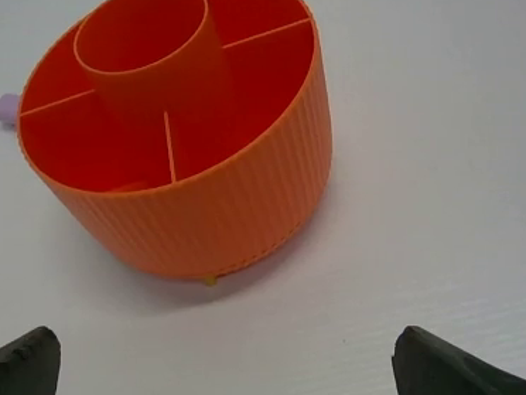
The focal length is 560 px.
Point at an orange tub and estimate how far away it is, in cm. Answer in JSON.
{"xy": [174, 115], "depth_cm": 23.9}
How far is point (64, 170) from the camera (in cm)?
29.0
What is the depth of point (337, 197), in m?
0.308
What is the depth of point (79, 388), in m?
0.287
